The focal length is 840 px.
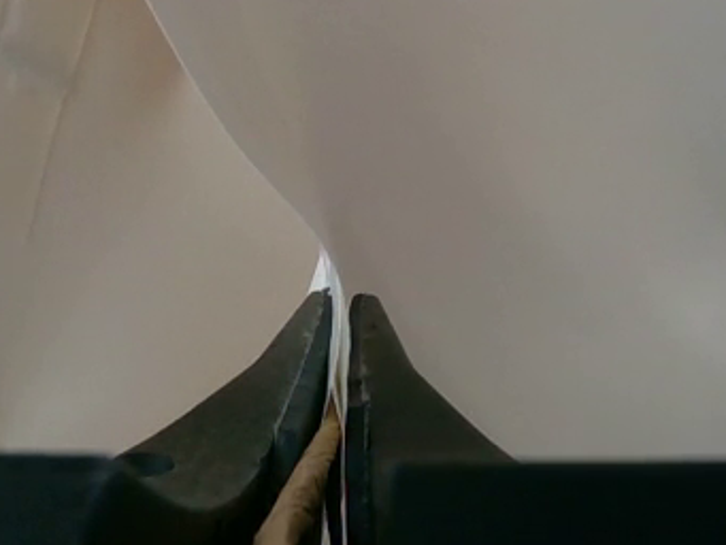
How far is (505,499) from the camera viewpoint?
0.112ft

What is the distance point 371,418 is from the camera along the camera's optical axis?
92 millimetres

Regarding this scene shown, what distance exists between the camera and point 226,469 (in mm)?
76

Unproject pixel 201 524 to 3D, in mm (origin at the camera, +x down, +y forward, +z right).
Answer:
(13, 45, -9)

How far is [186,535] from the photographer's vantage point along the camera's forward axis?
0.044m

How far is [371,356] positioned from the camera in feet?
0.369

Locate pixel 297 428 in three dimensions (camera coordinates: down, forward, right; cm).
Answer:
(1.7, 9.1, -0.7)

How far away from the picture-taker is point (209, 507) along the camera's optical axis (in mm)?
43

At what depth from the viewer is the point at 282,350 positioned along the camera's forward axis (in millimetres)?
115

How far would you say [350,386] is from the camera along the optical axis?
0.343 ft

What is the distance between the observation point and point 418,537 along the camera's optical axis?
0.109ft

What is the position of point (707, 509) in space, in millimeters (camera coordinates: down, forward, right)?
(10, 34, 14)
